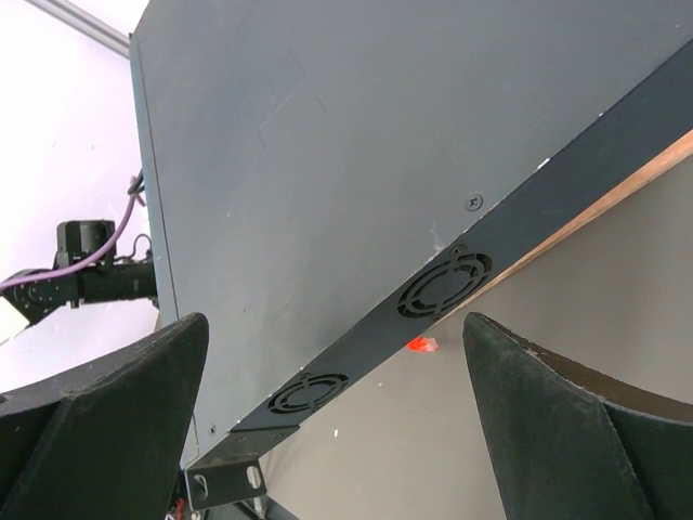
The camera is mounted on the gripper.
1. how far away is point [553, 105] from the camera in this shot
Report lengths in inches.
4.5in
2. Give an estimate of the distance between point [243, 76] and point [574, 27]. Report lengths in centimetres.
18.7cm
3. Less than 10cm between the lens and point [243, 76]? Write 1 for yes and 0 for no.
0
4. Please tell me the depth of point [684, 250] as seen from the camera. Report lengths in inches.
13.5in
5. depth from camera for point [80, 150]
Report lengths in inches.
32.5in
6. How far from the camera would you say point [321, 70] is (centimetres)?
19.4cm
